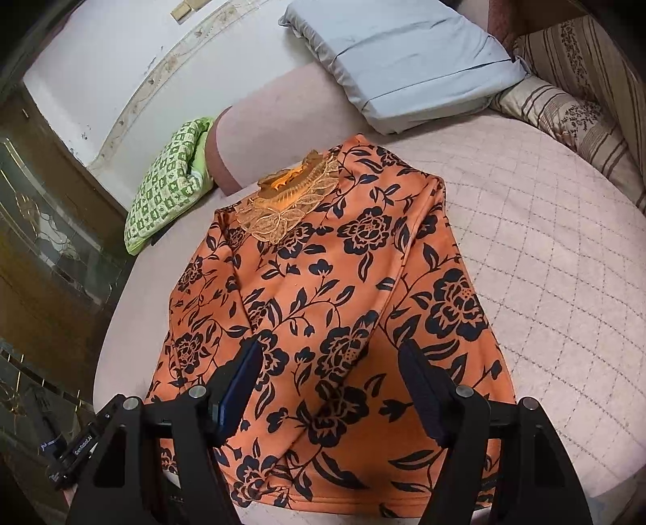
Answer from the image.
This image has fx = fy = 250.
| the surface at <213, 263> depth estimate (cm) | 39 |
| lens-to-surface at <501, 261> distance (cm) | 20 |
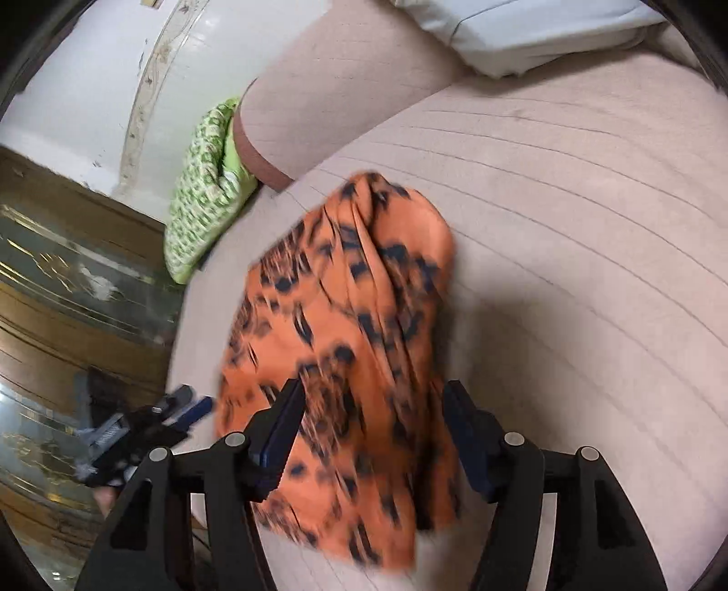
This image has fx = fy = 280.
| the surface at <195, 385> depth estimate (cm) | 50 |
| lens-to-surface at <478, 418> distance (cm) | 8 |
